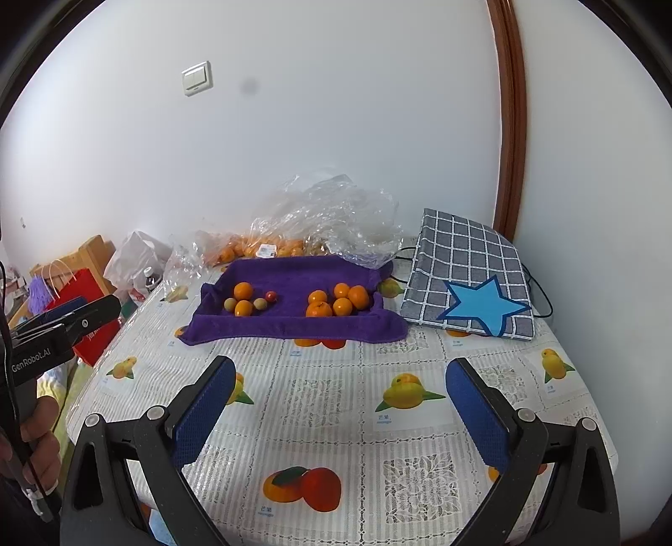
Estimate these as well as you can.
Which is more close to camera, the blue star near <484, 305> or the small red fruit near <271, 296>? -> The blue star.
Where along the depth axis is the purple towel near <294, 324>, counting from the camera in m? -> 0.397 meters.
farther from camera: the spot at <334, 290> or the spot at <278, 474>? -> The spot at <334, 290>.
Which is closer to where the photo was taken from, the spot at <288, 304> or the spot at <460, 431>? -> The spot at <460, 431>.
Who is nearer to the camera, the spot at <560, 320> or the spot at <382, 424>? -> The spot at <382, 424>.
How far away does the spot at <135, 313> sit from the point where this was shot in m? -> 0.492 meters.
